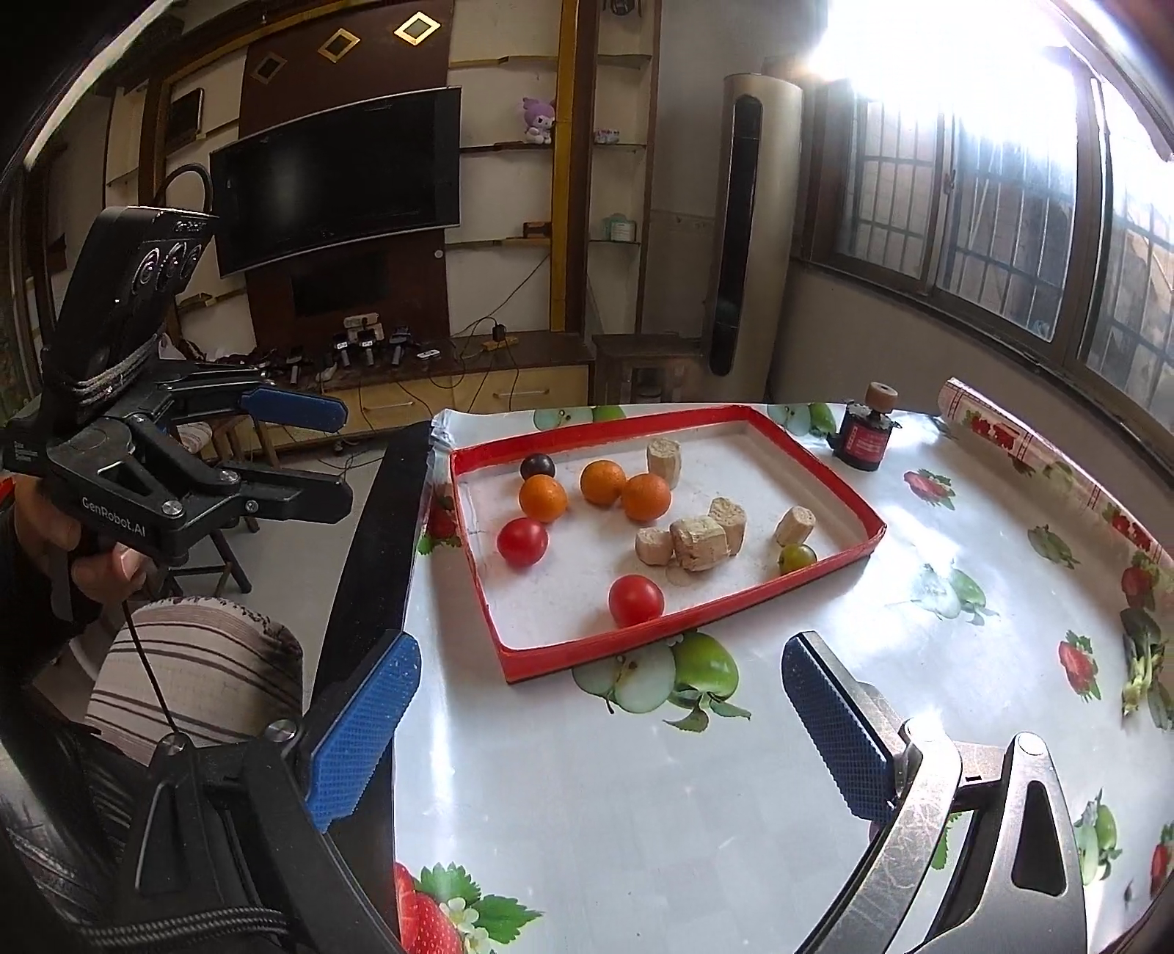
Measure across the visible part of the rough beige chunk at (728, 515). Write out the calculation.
Real span ≈ 3.6 cm
Edge pixels: (719, 498), (742, 543)
Span in the image = √((742 − 719)² + (543 − 498)²) = 51 px
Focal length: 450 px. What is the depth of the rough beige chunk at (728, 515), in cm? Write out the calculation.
Depth = focal length × real span ÷ span in the image = 450 × 3.6 ÷ 51 = 31.8 cm
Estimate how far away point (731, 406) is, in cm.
43.9
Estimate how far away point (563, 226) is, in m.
1.774
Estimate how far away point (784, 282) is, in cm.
177.8
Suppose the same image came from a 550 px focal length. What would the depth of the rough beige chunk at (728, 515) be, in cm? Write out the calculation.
Depth = focal length × real span ÷ span in the image = 550 × 3.6 ÷ 51 = 38.8 cm
